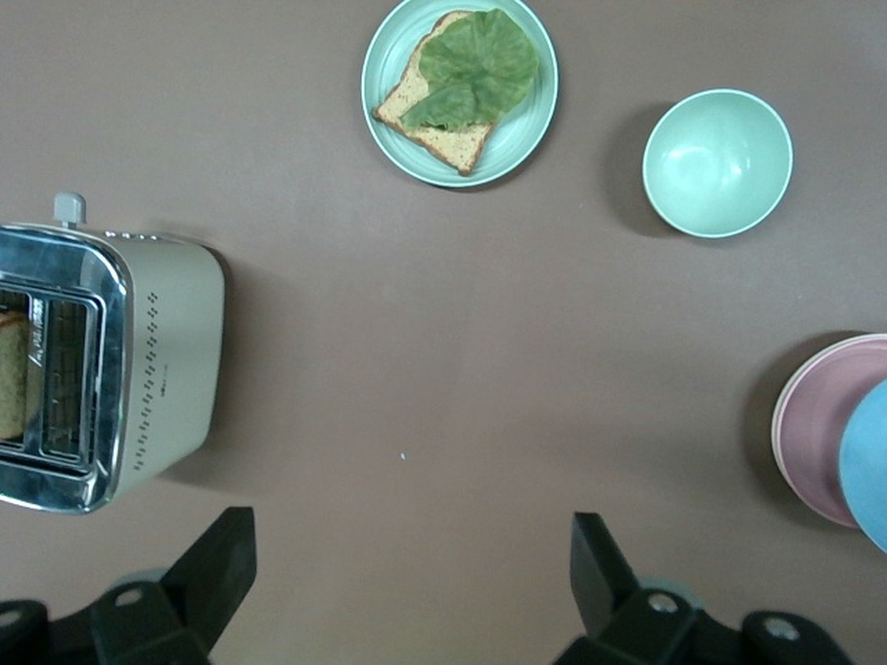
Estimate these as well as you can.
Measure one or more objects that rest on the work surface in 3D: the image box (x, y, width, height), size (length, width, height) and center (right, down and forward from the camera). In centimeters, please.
mint green bowl: [643, 89, 150, 149], [13.2, 12.9, 4.0], [26.4, -16.4, 52.7] cm

